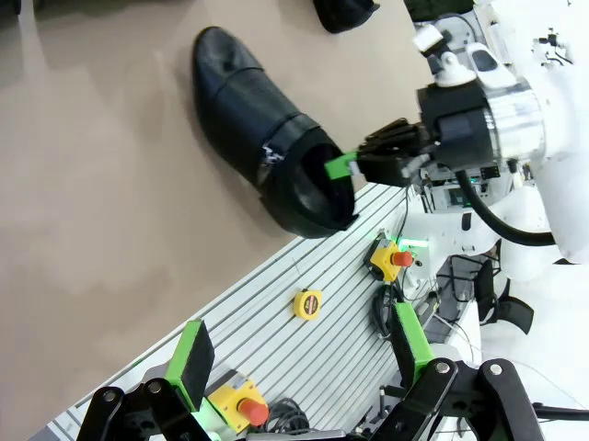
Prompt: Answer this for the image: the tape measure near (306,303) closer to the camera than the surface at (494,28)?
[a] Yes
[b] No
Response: [a] Yes

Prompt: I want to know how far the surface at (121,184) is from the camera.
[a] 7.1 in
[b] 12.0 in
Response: [b] 12.0 in

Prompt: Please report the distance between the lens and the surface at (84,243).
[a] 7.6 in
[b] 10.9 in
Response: [b] 10.9 in

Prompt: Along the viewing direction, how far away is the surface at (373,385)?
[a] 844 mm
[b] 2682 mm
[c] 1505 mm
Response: [a] 844 mm

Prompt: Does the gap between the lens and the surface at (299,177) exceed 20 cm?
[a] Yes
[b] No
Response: [a] Yes

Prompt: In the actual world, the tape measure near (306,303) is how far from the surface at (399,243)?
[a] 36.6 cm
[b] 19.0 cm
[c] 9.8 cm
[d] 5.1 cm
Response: [a] 36.6 cm

